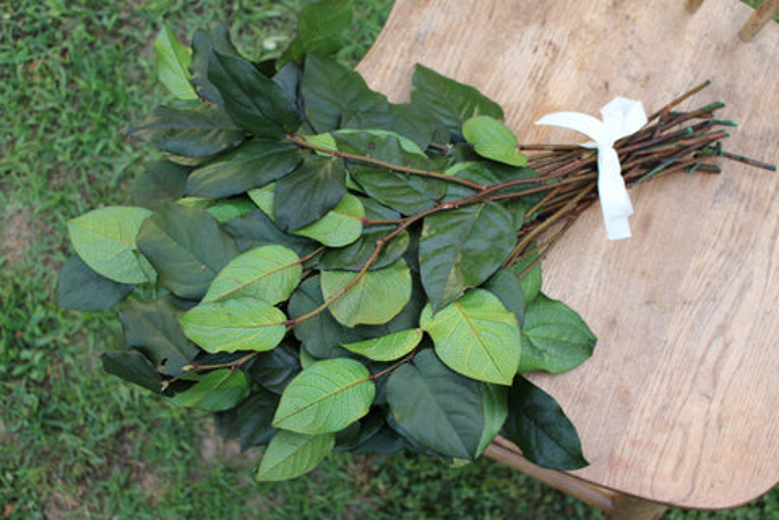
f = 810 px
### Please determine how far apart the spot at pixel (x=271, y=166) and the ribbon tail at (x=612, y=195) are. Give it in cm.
approx 26.6 cm

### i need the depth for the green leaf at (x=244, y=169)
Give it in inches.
I'd say 23.7 in.

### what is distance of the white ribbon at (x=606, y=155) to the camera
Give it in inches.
Roughly 25.6 in.

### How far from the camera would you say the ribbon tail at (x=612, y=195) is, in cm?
Its depth is about 63.7 cm.

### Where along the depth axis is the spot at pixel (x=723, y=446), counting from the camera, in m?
It's about 0.642 m away.

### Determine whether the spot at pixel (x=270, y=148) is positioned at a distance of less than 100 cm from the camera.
yes

